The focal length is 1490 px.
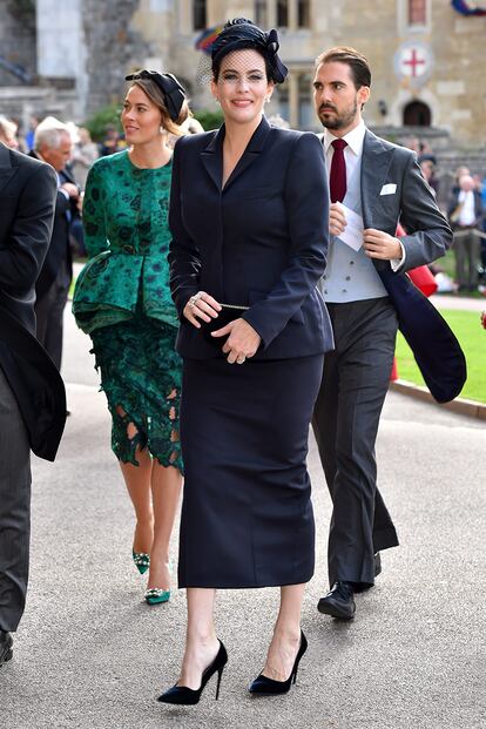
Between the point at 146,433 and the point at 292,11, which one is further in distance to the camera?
the point at 292,11

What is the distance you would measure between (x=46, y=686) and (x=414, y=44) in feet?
135

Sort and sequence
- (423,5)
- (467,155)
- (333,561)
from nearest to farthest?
1. (333,561)
2. (467,155)
3. (423,5)

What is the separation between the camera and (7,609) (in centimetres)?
529

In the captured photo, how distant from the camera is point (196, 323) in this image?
489 cm

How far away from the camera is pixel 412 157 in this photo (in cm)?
615

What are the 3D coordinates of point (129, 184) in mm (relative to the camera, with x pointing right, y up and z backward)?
(-480, 760, -6324)

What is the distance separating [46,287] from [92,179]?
3.91 m

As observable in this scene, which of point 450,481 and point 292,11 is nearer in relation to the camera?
point 450,481

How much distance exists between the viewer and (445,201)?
32656 mm

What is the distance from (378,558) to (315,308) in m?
1.79

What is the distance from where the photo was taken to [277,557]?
198 inches

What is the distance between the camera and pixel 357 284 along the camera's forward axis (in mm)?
6133

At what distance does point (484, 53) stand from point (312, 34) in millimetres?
5319

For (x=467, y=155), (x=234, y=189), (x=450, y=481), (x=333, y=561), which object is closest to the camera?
(x=234, y=189)

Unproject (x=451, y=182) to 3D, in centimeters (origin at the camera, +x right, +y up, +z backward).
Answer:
(469, 409, -3359)

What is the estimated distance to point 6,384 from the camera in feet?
17.5

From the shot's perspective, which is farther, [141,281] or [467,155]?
[467,155]

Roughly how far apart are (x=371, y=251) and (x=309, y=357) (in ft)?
3.36

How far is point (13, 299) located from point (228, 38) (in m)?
1.21

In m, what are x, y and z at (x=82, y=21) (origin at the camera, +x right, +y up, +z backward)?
(-5.12, 10.96, -47.75)

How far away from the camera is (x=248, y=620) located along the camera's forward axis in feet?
19.1

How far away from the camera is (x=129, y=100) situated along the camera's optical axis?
6293 mm
